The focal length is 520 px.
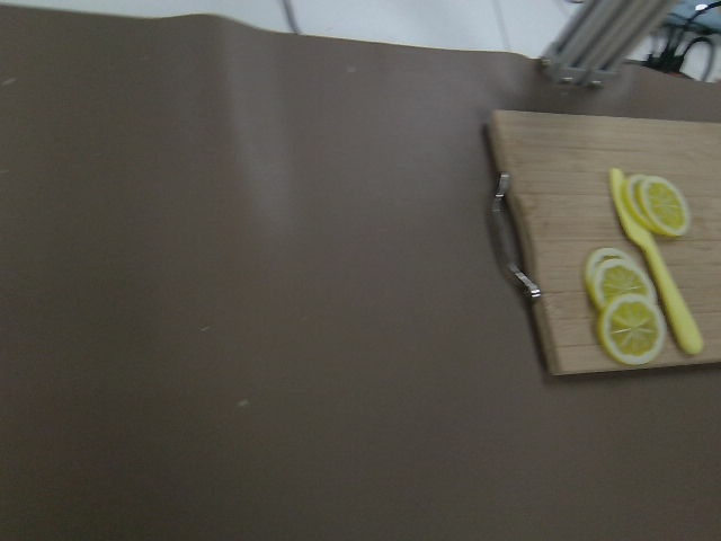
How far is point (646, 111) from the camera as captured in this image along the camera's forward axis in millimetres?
546

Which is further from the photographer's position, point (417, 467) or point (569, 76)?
point (569, 76)

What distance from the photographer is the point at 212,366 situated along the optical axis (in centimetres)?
36.0

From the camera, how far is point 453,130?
477 mm

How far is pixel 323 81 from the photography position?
18.12 inches

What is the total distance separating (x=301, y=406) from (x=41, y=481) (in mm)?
163

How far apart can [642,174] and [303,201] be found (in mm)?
326

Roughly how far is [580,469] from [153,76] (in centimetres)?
45.7

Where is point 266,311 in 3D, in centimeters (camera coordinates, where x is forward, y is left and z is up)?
(38.1, 6.9, -2.8)

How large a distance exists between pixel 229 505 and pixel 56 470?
107 mm

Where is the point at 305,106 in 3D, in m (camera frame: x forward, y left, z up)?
(0.447, 0.047, 0.143)

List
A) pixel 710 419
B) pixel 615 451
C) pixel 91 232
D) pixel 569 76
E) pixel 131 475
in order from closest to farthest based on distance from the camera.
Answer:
pixel 131 475 < pixel 91 232 < pixel 615 451 < pixel 710 419 < pixel 569 76

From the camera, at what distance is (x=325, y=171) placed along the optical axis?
0.431m

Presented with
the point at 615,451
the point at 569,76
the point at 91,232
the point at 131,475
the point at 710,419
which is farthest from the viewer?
the point at 569,76

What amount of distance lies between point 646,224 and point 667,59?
0.359m

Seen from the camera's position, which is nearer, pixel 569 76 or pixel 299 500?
pixel 299 500

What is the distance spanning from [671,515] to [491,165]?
322 mm

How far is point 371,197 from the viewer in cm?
43.3

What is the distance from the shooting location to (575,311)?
432 millimetres

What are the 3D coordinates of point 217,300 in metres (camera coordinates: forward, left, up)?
(0.375, 0.102, -0.019)

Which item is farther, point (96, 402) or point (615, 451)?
point (615, 451)

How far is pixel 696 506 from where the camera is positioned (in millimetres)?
417

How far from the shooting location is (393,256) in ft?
1.380
